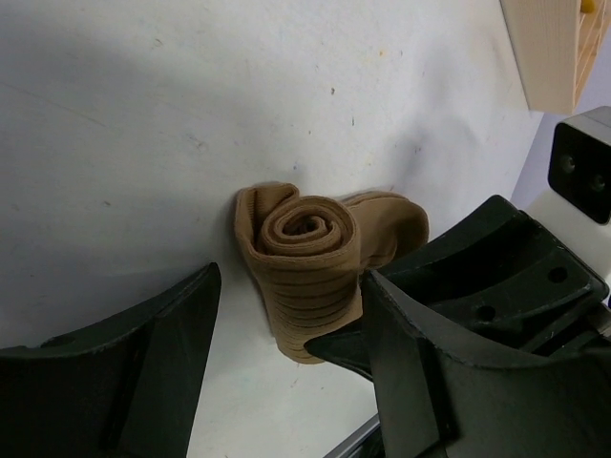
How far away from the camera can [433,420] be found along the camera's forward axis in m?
0.066

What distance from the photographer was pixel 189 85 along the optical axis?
11.7 centimetres

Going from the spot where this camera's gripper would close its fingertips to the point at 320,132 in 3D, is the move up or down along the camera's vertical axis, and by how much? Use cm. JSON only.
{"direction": "up", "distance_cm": 6.5}

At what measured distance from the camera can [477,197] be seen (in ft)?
1.500

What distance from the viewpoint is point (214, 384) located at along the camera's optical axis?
179mm

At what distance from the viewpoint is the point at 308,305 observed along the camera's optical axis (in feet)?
0.498

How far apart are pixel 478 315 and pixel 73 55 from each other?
0.171 m

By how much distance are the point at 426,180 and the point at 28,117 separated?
10.74 inches

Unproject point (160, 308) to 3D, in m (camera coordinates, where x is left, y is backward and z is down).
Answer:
(0.038, -0.098, 0.020)

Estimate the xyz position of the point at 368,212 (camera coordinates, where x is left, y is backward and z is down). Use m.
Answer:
(-0.038, -0.220, -0.011)

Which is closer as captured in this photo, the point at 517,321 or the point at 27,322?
the point at 27,322

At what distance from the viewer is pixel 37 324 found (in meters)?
0.106

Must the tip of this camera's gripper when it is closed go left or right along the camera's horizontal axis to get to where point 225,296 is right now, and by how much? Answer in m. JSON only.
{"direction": "left", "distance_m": 0.028}

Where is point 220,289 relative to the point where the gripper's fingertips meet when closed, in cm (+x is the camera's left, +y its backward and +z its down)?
(2.8, -0.4, 0.6)

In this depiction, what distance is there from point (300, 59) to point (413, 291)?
126 millimetres

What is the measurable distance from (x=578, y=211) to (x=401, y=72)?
119 mm

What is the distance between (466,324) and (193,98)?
13.9 cm

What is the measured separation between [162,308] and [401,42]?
0.188m

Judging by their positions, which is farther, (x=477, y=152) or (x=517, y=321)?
(x=477, y=152)

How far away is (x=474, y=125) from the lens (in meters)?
0.353

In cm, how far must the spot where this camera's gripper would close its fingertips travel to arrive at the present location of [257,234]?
2.2

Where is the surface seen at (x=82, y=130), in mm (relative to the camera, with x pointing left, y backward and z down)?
(59, -98, -27)

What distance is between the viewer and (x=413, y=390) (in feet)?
0.258

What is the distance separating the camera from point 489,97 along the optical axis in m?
0.361

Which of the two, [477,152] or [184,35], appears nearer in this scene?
[184,35]

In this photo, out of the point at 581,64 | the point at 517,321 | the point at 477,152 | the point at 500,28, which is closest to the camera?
the point at 517,321

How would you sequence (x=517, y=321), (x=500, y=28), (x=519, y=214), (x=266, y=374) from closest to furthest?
(x=517, y=321) < (x=519, y=214) < (x=266, y=374) < (x=500, y=28)
